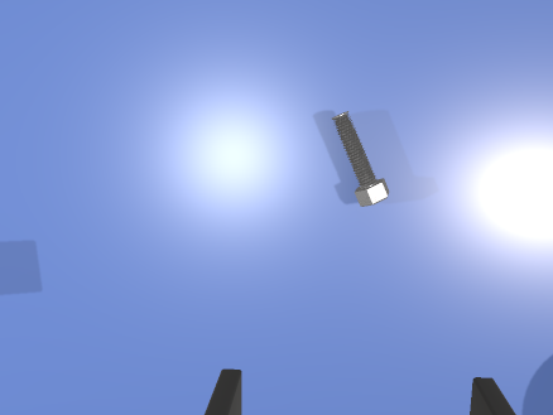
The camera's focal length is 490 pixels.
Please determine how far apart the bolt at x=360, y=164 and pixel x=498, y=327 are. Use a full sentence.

The bolt at x=360, y=164 and pixel x=498, y=327 are 13.4 centimetres apart.

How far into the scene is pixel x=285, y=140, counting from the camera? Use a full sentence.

Seen from the camera, pixel x=285, y=140 lies at a depth of 25.5 centimetres.

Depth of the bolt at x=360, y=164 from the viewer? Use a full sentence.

The picture puts the bolt at x=360, y=164 at a depth of 25.1 centimetres.

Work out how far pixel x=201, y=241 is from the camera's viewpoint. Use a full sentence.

By my estimate, pixel x=201, y=241 is 25.4 centimetres from the camera.

